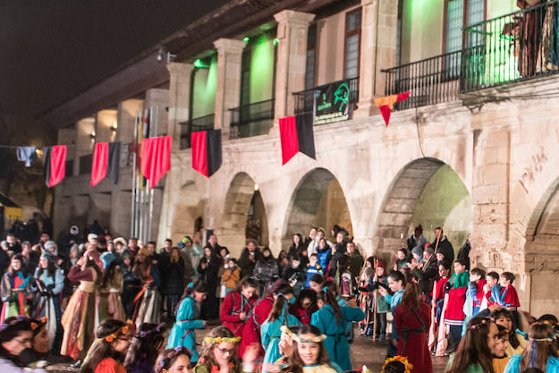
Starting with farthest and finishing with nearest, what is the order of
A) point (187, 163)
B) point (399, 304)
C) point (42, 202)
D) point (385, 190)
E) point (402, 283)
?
point (42, 202) > point (187, 163) > point (385, 190) > point (402, 283) > point (399, 304)

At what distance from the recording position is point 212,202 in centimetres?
2550

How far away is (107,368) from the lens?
553 centimetres

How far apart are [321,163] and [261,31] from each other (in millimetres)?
6649

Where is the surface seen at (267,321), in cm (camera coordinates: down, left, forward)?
(143, 12, 912)

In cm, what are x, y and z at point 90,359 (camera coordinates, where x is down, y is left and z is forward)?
(109, 118, 555)

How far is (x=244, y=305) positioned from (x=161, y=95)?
23132mm

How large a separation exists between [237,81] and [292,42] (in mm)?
3651

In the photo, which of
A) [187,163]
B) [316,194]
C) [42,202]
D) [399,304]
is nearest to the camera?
[399,304]

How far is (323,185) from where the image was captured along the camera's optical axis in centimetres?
2192

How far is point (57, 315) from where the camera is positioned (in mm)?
15180

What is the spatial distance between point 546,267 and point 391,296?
8.78 feet

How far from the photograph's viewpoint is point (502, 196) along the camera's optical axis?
14.2 m

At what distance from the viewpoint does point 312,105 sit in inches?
880

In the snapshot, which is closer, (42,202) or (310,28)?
(310,28)

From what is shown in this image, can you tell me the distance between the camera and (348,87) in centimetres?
2003

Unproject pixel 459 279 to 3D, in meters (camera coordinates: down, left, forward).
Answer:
(1.48, -2.87, 13.46)

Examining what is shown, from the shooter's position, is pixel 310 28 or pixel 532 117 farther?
pixel 310 28

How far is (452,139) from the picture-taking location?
16417 millimetres

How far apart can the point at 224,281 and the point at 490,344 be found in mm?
9444

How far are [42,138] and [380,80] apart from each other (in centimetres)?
3232

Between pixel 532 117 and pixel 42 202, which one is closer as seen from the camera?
pixel 532 117

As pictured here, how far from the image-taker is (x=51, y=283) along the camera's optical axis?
14.7m
